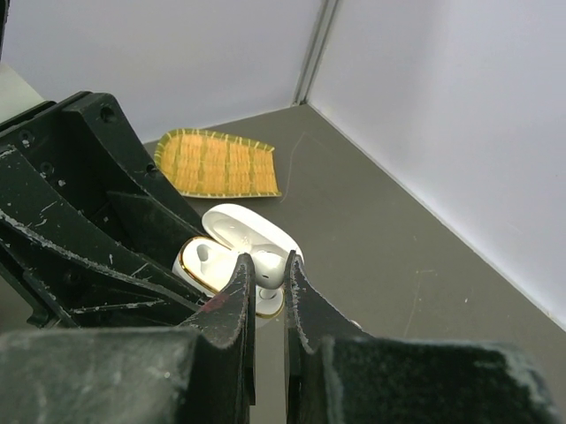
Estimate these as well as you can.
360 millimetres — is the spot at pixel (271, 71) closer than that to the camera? no
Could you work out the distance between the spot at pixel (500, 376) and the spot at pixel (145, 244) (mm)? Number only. 180
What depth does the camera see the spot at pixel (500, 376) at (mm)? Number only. 32
